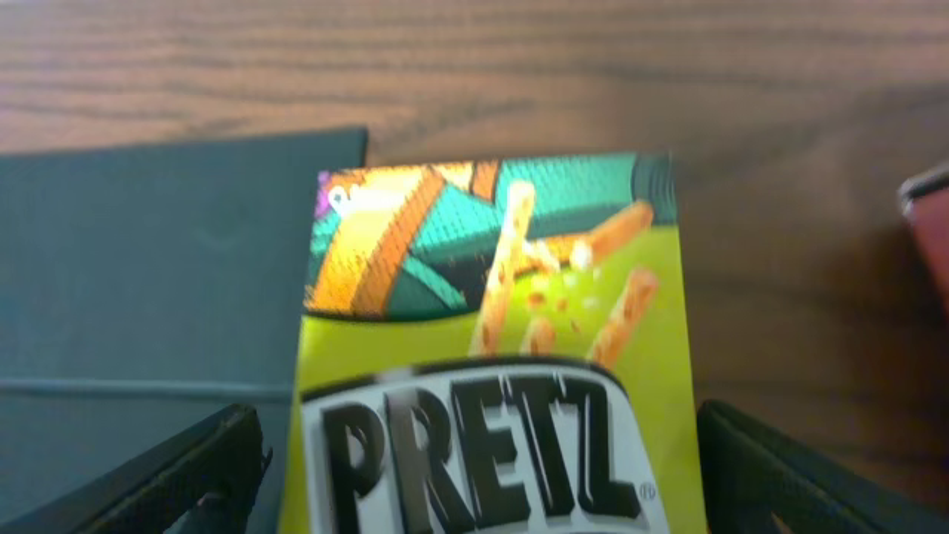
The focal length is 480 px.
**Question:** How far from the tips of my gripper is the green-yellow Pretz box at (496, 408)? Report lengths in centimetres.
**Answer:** It measures 1.1 cm.

